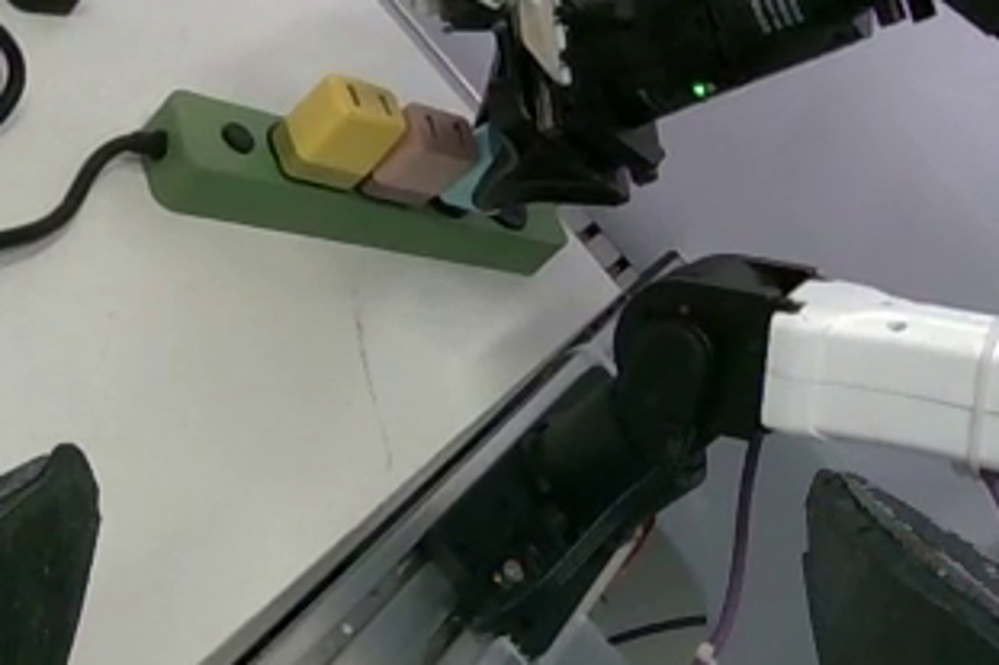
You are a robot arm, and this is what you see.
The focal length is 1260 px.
To push the yellow plug off the nearer of the photo's left and right edges, which side of it do I poke, right or left?
Answer:
Right.
To move the green power strip closer to the middle of the picture, which way would it have to go, right or left?
Answer:
Right.
